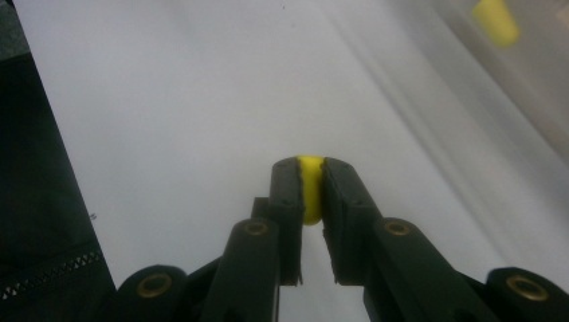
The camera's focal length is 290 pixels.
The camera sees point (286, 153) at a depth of 15.4 centimetres.
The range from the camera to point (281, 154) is 15.3 centimetres.
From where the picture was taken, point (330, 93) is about 16.2 centimetres away.
